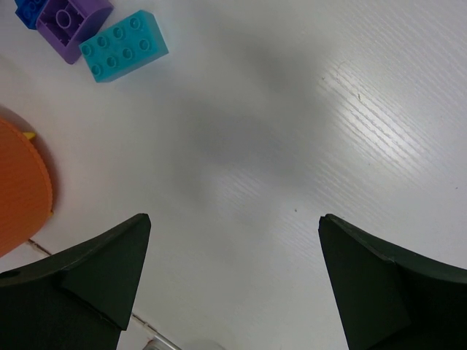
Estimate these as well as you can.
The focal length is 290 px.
On a centred gripper, which side is a bumper pad against the small blue brick at x=132, y=43 least needed, left or right?
right

Relative to the small blue brick at x=132, y=43, is a rightward gripper move in the camera view a move away from or toward it?
away from

